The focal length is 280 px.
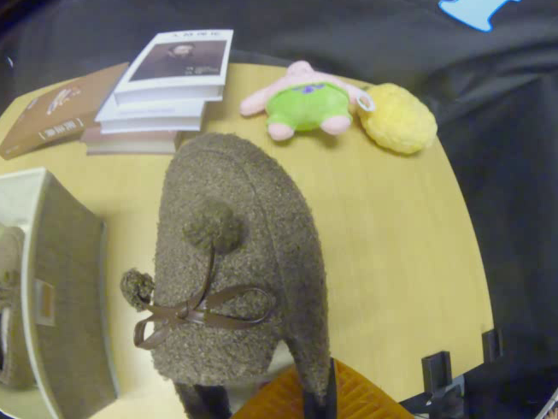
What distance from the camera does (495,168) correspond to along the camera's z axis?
76.1 cm

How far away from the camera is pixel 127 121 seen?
0.359m

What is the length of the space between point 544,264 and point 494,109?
0.635 m

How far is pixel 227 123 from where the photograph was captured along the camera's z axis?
0.479 metres

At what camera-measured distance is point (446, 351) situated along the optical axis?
1.146 feet

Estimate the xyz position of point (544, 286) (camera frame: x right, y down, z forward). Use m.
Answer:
(0.869, 0.246, 0.578)

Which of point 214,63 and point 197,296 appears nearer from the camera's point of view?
point 197,296

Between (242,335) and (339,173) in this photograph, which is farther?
(339,173)

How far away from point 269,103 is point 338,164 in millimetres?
171

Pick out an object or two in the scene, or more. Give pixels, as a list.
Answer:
- open fabric box (62, 299)

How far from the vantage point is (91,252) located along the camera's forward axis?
0.953 feet

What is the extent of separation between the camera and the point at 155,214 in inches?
14.65

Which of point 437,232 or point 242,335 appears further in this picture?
point 437,232

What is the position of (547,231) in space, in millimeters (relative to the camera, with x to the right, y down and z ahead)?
(837, 27, 584)

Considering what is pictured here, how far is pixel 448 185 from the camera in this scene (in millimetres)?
521

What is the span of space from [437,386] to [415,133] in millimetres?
513

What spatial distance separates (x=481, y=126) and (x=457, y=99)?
178mm

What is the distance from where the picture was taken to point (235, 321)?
0.279 feet
